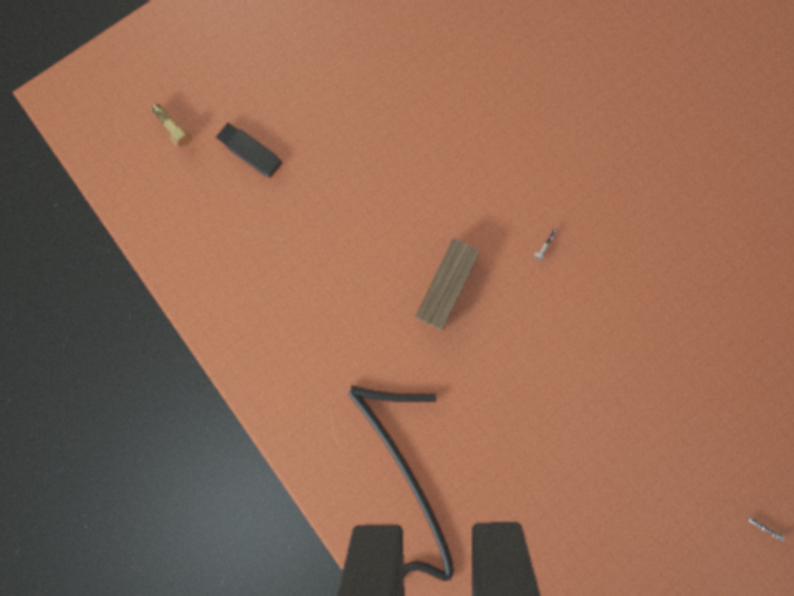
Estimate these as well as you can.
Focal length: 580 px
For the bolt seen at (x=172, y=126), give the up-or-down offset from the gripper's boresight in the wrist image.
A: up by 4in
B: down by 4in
A
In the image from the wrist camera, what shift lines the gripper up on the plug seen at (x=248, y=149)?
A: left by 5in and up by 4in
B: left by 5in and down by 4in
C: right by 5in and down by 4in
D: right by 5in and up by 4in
A
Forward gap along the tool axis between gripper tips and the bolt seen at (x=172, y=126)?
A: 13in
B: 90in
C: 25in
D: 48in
A
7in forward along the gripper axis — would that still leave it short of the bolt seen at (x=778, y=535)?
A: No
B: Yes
B
